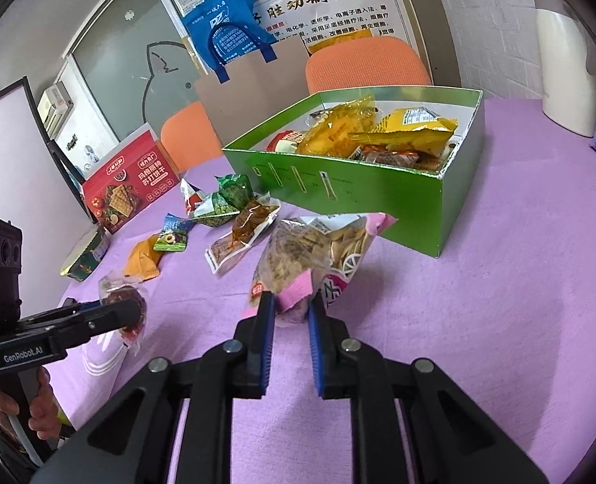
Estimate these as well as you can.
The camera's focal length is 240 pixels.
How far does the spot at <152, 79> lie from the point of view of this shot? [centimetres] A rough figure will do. 90cm
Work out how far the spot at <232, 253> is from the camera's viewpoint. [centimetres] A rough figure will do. 23cm
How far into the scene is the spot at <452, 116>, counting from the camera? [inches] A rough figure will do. 9in
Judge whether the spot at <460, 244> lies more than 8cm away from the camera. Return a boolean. true
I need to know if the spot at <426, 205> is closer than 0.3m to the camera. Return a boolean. true
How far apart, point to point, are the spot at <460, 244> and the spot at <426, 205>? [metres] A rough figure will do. 0.06m
